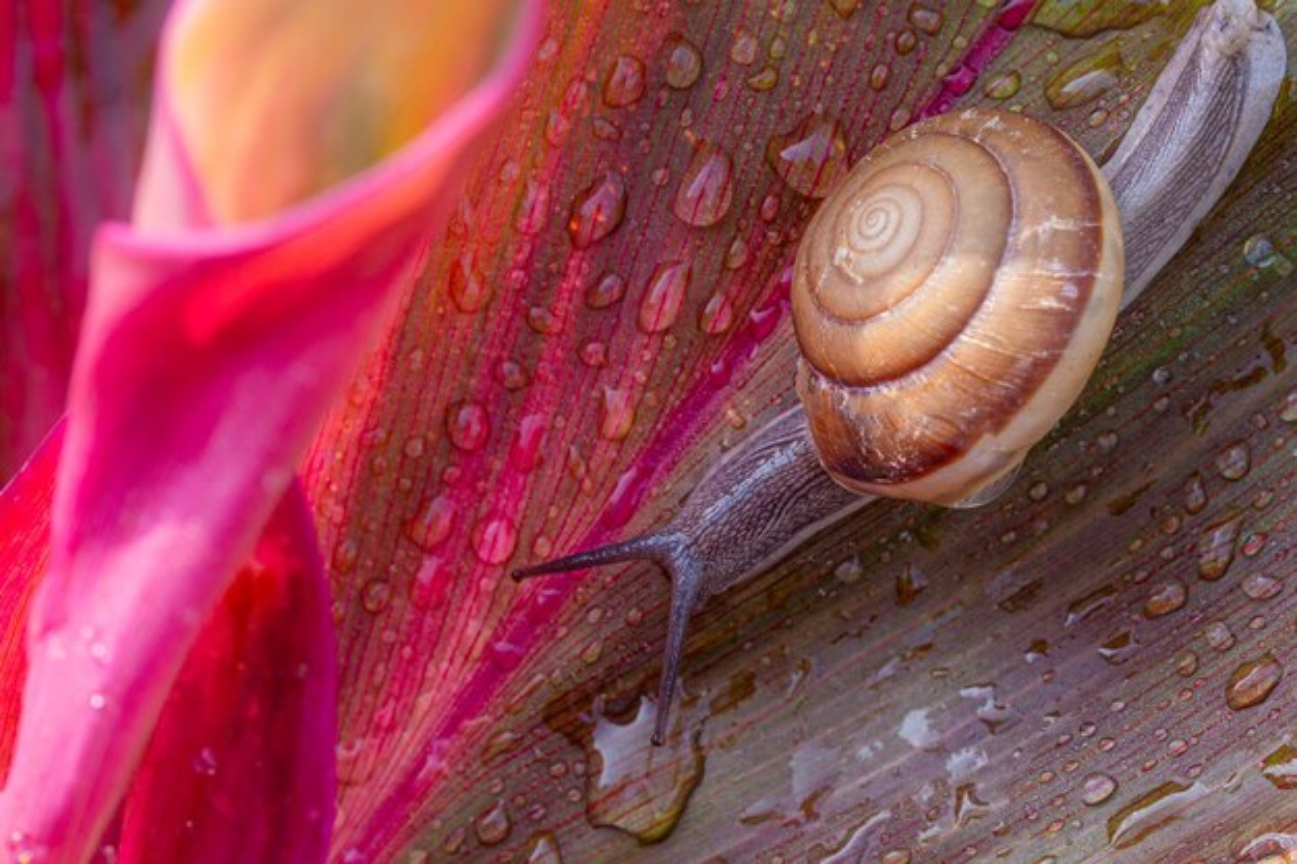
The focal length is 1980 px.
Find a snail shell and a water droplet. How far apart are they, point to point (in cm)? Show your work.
Snail shell: at (954, 301), depth ~ 9.9 cm
Water droplet: at (641, 775), depth ~ 10.8 cm
Gap across the image ~ 3.0 cm
Depth gap = 10.8 - 9.9 = 0.9 cm
Distance = sqrt(gap across the image**2 + depth gap**2) = sqrt(3.0**2 + 0.9**2) = 3.1 cm
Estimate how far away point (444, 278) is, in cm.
10.8
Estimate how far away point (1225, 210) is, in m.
0.105
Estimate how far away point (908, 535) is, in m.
0.109
